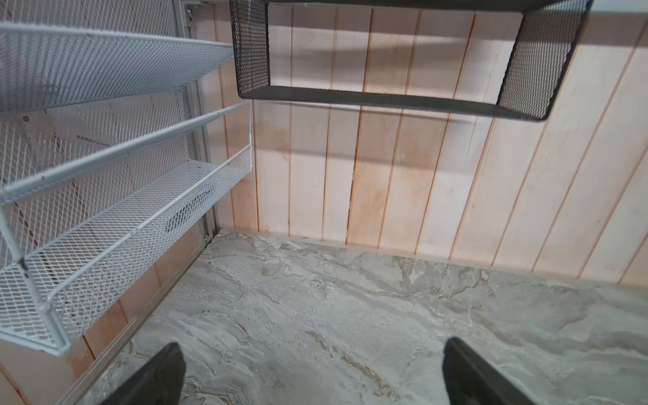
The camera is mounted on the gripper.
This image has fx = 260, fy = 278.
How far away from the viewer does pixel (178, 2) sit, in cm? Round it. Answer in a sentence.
Pixel (178, 2) appears at a camera distance of 37 cm.

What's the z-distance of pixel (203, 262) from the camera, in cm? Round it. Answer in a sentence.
The range from the camera to pixel (203, 262) is 43 cm.

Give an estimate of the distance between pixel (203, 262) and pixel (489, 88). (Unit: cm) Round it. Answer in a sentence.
The real-world distance between pixel (203, 262) and pixel (489, 88) is approximately 50 cm.

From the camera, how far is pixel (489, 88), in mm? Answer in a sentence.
Seen from the camera, pixel (489, 88) lies at a depth of 387 mm.

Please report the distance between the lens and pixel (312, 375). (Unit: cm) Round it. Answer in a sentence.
The z-distance from the camera to pixel (312, 375) is 29 cm.

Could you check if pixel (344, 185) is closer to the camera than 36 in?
Yes.

